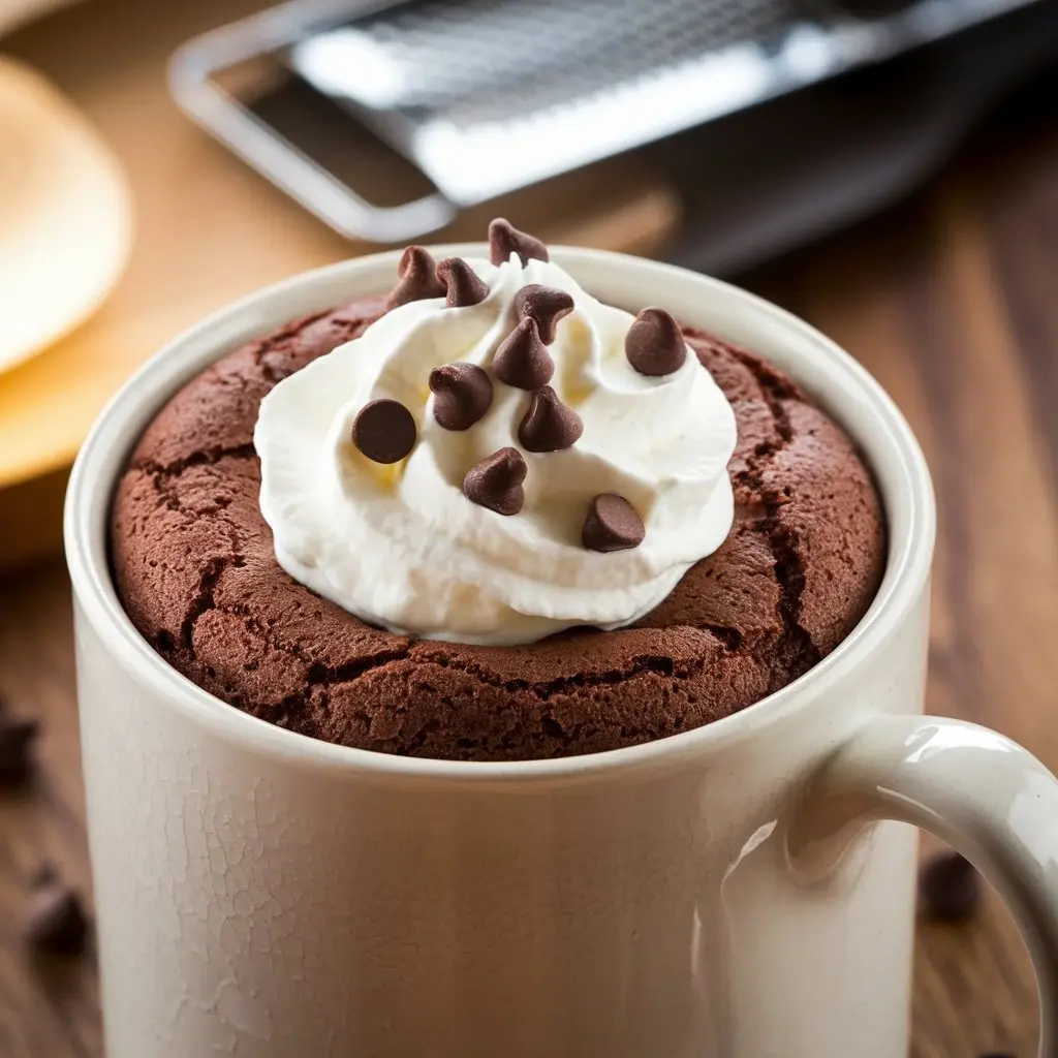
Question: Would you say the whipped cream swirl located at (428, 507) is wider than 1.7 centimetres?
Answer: yes

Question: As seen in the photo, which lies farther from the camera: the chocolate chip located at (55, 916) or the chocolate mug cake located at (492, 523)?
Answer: the chocolate chip

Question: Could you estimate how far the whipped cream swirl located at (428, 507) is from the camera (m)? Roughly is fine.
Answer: around 0.24 metres

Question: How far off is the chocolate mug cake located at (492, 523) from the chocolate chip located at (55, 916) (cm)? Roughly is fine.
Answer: around 10 centimetres

